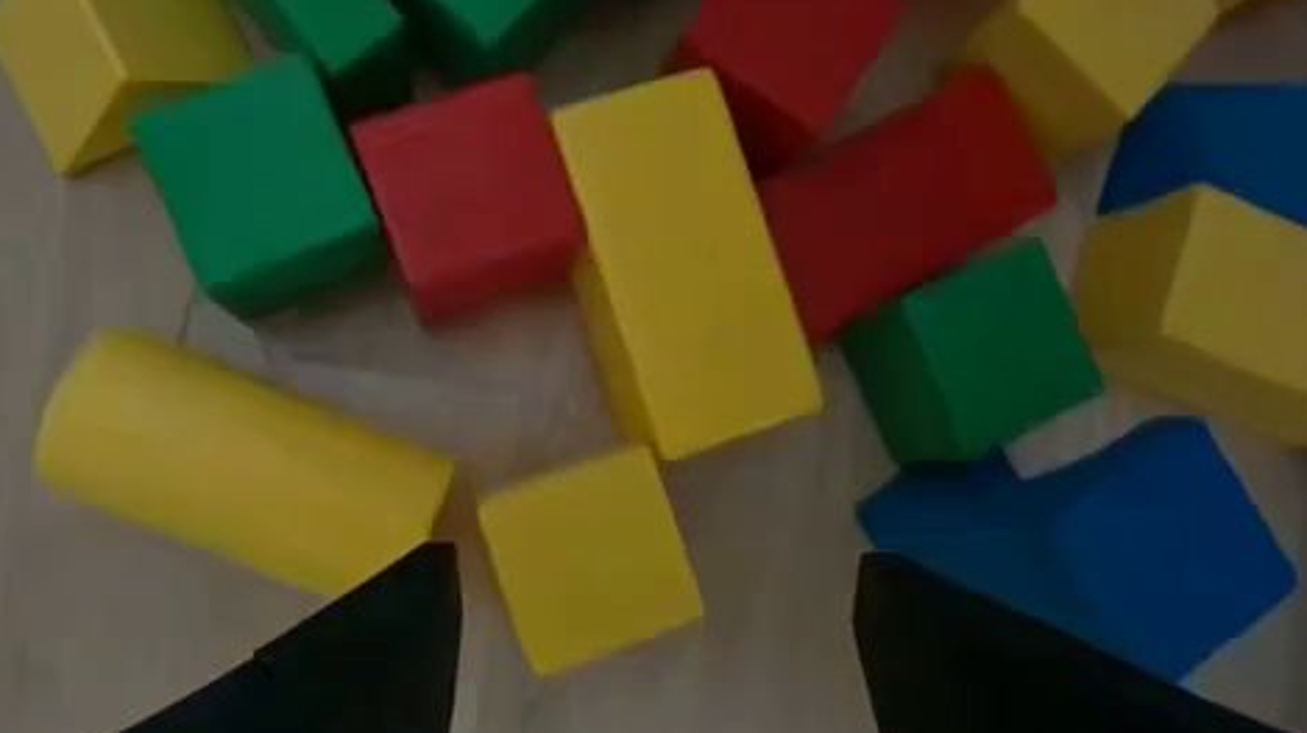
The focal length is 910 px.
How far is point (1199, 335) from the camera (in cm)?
16.2
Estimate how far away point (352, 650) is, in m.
0.076
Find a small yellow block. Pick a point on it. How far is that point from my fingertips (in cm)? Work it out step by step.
Where the fingertips would meet: pixel (661, 585), depth: about 10.9 cm
Small yellow block: pixel (586, 558), depth: about 14.4 cm
Ahead = object depth - fingertip depth = 14.4 - 10.9 = 3.5 cm
Right of the fingertips: about -0.8 cm
Down from the fingertips: about 0.2 cm
Straight-line distance = sqrt(ahead^2 + right^2 + down^2) = sqrt(3.5^2 + (-0.8)^2 + 0.2^2) = 3.6 cm
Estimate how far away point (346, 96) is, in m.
0.151
